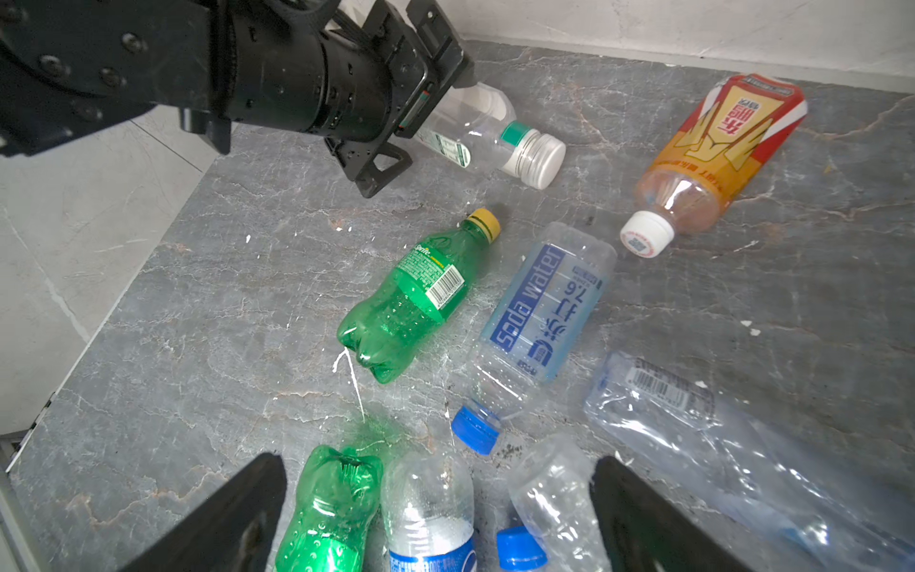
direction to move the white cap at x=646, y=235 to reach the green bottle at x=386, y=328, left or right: left
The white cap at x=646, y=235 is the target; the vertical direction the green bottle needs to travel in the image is up.
